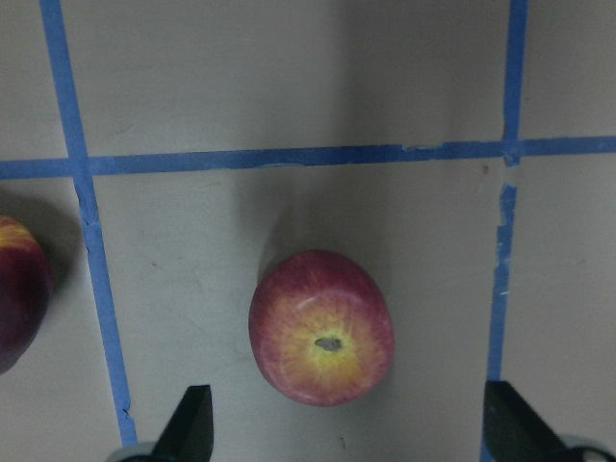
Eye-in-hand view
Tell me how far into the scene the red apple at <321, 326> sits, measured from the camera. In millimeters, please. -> roughly 211 mm
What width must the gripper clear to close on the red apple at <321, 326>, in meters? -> roughly 0.069 m
